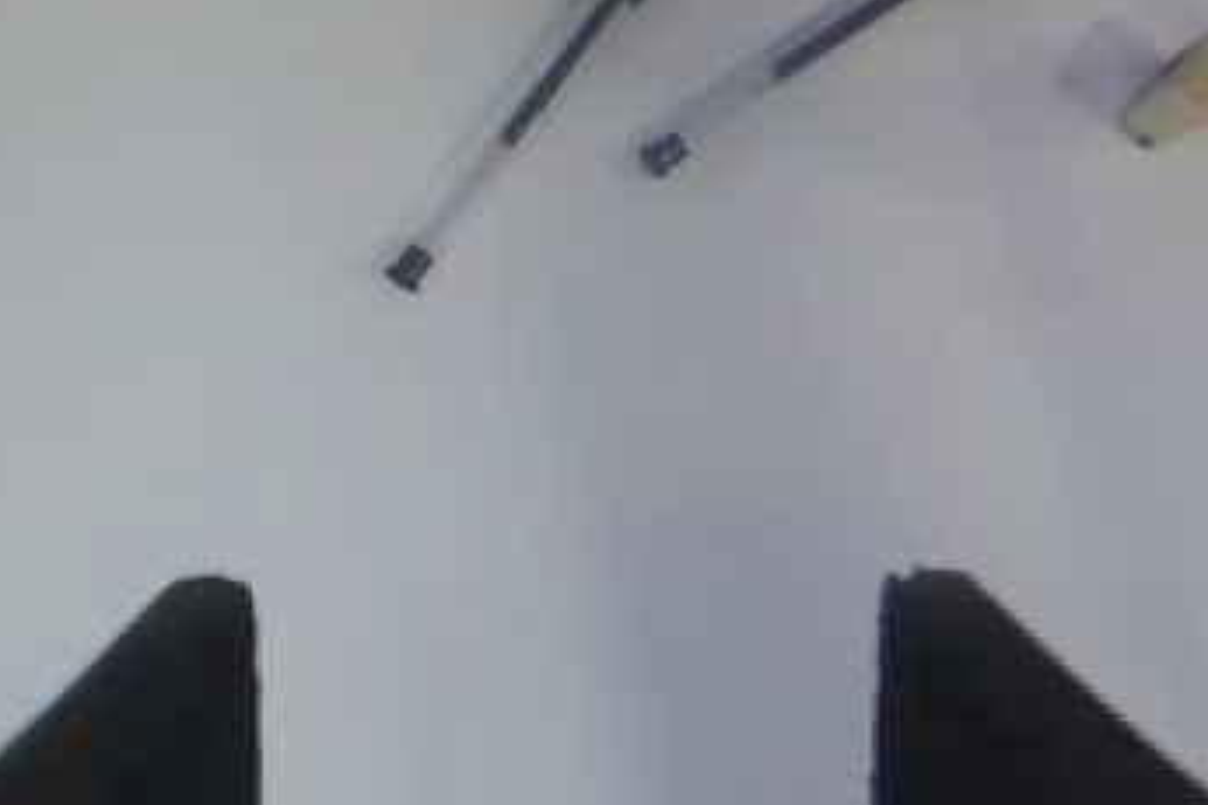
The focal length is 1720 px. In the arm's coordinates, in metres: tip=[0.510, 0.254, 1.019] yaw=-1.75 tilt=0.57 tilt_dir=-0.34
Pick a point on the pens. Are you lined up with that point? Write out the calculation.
Pens: at (589, 19)
Where the gripper would land: (438, 619)
Error right in the image: about 0.031 m
Error up in the image: about 0.133 m
Image right, in the arm's axes = (cos(yaw), sin(yaw)) = (cos(-1.75), sin(-1.75)) = (-0.178, -0.984)
Image up, in the arm's axes = (-sin(yaw), cos(yaw)) = (0.984, -0.178)
Move = error right * image right + error up * image up = 0.031 * (-0.178, -0.984) + 0.133 * (0.984, -0.178) = (0.125, -0.054) m
New position = tip + move = (0.510, 0.254) + (0.125, -0.054) = (0.635, 0.200) m
Distance to move = sqrt(0.125^2 + (-0.054)^2) = 0.136 m
Lined up (within 0.02 m)? 0.136 >= 0.02, so no
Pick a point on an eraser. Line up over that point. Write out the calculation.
Eraser: at (1199, 78)
Where the gripper would land: (438, 619)
Error right in the image: about 0.159 m
Error up in the image: about 0.115 m
Image right, in the arm's axes = (cos(yaw), sin(yaw)) = (cos(-1.75), sin(-1.75)) = (-0.178, -0.984)
Image up, in the arm's axes = (-sin(yaw), cos(yaw)) = (0.984, -0.178)
Move = error right * image right + error up * image up = 0.159 * (-0.178, -0.984) + 0.115 * (0.984, -0.178) = (0.085, -0.177) m
New position = tip + move = (0.510, 0.254) + (0.085, -0.177) = (0.595, 0.077) m
Distance to move = sqrt(0.085^2 + (-0.177)^2) = 0.196 m
Lined up before the move (within 0.02 m)? 0.196 >= 0.02, so no
